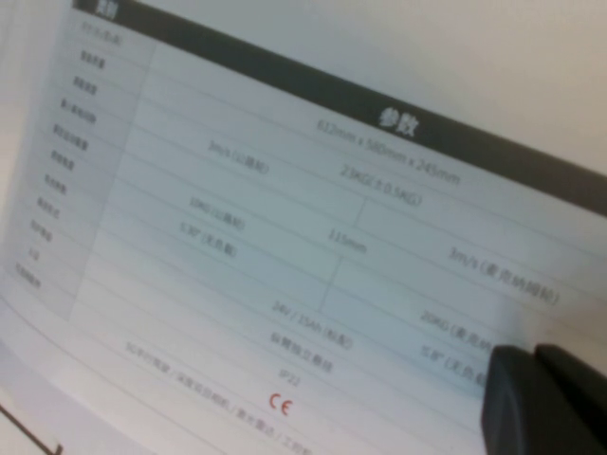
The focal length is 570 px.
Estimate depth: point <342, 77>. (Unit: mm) 141 mm
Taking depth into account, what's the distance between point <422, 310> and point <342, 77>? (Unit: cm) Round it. 6 cm
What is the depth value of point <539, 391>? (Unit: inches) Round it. 4 in
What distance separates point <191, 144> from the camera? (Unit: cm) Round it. 16 cm
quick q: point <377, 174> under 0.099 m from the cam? no
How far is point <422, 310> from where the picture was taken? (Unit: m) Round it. 0.14 m
